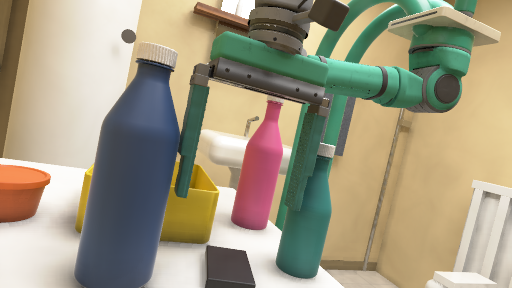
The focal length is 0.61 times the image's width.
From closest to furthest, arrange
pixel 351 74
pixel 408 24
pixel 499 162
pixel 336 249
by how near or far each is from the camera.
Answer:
pixel 351 74 → pixel 408 24 → pixel 499 162 → pixel 336 249

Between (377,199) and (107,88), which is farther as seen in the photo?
(377,199)

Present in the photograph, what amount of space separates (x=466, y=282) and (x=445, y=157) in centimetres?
113.1

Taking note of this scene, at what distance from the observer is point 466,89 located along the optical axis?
235.9 centimetres

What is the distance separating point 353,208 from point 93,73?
2.169 metres

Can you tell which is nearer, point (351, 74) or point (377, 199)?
point (351, 74)

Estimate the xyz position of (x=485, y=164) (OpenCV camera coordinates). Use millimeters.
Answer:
(1545, 138, 2144)

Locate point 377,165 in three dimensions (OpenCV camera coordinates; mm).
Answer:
(1030, 182, 2698)

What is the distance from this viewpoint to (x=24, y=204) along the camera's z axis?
40.6 centimetres

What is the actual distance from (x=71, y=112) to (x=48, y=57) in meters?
0.232

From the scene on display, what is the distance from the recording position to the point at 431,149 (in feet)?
8.327

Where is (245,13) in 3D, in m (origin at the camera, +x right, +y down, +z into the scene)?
(-0.068, -0.844, 2.058)

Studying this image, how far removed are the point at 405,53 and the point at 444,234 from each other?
4.772 ft

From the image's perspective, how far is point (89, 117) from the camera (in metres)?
1.377

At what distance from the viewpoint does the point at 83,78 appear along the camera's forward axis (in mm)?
1333

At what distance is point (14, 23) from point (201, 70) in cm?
191.3

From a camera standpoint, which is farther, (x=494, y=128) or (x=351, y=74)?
(x=494, y=128)

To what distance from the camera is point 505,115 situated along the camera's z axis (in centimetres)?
208.3

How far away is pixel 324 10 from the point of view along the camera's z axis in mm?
276

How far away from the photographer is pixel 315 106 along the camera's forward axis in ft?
1.263

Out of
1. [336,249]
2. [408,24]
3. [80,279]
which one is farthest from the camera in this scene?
[336,249]

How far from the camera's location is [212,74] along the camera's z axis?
338 millimetres

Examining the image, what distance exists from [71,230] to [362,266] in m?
2.802
